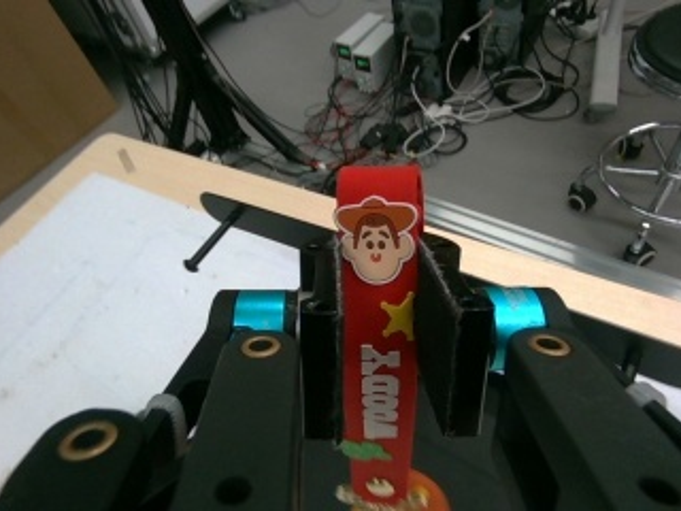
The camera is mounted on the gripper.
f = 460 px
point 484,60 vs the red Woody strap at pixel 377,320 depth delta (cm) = 139.6
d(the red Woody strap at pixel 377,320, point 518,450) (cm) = 3.6
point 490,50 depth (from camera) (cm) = 146.7
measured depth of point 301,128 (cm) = 158.1
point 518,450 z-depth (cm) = 7.2
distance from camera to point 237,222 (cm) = 26.0
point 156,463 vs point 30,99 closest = point 156,463
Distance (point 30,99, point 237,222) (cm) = 181.7
